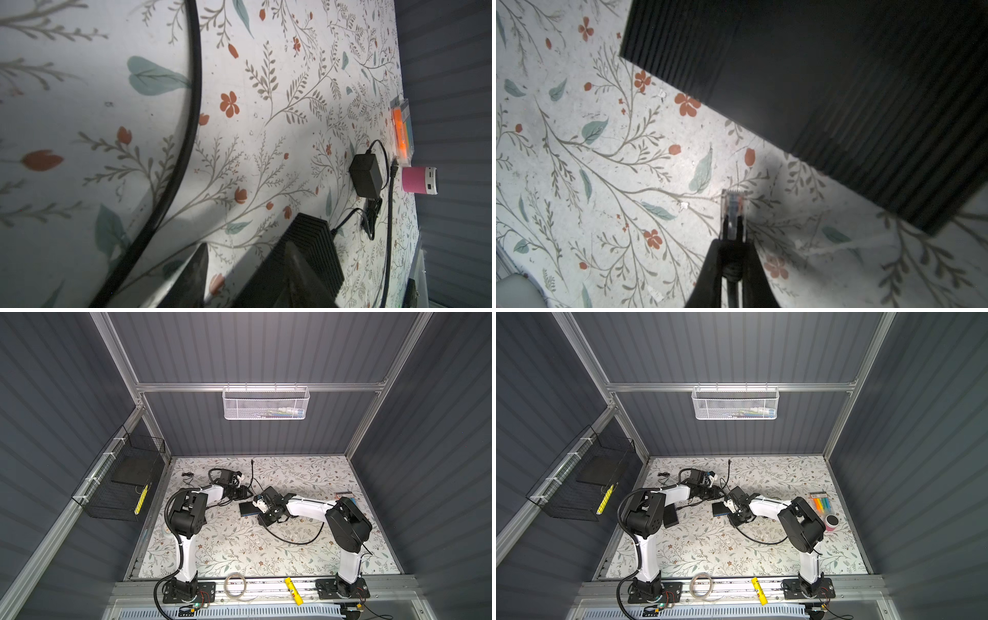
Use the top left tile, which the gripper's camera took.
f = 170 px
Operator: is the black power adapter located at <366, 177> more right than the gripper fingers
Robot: yes
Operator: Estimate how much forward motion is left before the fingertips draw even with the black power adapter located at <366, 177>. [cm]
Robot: 12.9 centimeters
